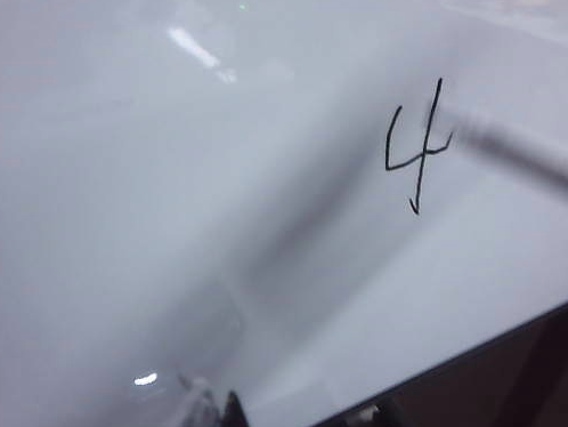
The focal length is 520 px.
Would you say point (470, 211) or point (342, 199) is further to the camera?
point (470, 211)

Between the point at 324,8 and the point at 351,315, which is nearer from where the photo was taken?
the point at 324,8

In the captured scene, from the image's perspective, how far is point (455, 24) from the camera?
271 mm

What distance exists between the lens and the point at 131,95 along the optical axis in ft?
0.693

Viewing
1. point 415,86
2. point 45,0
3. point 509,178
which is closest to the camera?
point 45,0

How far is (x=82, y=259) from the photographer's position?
24.5 centimetres

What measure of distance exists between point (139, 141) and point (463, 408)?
3.480 feet

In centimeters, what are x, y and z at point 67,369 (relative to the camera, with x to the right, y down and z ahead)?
(-11.8, 8.5, 28.1)

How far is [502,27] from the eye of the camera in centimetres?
28.9

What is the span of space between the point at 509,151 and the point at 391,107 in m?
0.122

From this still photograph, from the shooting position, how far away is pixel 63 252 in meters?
0.238

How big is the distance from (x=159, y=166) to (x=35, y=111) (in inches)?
2.26

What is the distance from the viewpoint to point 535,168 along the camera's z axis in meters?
0.389

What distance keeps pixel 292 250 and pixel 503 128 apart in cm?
16.0

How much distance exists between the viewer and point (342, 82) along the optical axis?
10.15 inches

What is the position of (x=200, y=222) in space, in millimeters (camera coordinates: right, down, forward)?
(-43, 4, 266)

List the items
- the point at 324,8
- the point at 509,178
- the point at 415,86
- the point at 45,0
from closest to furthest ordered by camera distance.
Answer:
the point at 45,0
the point at 324,8
the point at 415,86
the point at 509,178

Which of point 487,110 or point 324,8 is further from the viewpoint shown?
point 487,110

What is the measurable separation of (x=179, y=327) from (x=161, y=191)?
0.097m

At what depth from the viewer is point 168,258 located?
270 millimetres

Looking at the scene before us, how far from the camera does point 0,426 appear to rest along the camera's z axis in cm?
28.1

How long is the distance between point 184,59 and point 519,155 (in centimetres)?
25.9

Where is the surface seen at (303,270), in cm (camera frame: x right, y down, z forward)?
(1.3, 3.6, 32.8)
